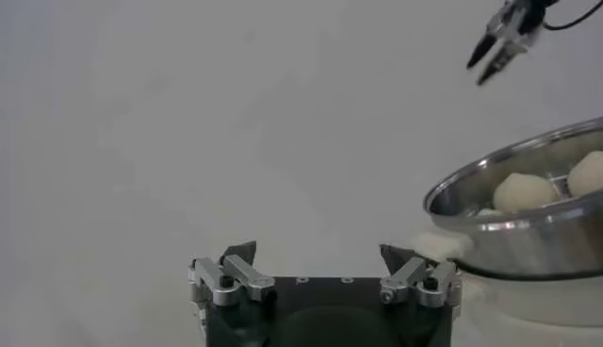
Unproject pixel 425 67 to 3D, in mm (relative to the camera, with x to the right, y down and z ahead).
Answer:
(248, -222, 618)

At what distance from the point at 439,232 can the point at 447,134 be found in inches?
12.62

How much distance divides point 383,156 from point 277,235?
268 mm

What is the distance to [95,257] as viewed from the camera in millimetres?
635

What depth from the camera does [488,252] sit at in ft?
1.077

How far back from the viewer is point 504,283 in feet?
1.059

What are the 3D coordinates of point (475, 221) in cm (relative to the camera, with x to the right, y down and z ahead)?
(18.6, 4.5, 33.0)

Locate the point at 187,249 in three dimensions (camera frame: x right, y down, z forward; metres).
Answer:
(-0.233, 0.145, 0.637)

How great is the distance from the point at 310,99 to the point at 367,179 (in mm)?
197

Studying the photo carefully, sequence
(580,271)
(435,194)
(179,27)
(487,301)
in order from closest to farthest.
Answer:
(580,271) → (487,301) → (435,194) → (179,27)

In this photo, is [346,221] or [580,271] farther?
[346,221]

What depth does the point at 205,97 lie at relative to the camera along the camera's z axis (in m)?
0.613

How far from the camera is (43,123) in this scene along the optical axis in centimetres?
61.1

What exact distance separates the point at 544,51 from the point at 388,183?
42.6 centimetres

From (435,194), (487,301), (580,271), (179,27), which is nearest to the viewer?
(580,271)

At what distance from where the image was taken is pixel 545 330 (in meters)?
0.318

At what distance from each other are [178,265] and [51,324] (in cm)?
29.6

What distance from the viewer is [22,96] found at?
0.604 meters

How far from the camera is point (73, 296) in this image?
639mm

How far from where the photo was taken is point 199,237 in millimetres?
635

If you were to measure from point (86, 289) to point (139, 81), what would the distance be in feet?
1.448

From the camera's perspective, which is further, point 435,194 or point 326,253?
point 326,253

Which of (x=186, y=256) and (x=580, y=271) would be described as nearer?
(x=580, y=271)
